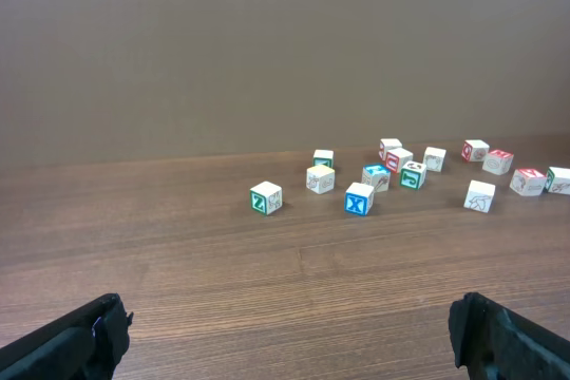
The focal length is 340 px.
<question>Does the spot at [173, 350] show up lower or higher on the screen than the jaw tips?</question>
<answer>lower</answer>
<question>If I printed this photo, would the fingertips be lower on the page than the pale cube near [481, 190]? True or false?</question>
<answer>true</answer>
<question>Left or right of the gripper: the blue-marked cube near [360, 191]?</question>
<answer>right</answer>
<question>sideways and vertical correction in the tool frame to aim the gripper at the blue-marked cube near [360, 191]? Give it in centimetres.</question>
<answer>8.6 right, 12.5 down</answer>
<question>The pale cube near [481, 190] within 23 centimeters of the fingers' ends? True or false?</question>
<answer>false</answer>
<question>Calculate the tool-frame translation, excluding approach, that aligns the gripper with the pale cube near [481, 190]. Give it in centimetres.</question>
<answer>24.8 right, 12.6 down</answer>
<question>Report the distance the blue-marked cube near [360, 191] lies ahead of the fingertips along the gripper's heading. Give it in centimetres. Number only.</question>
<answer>33.0</answer>
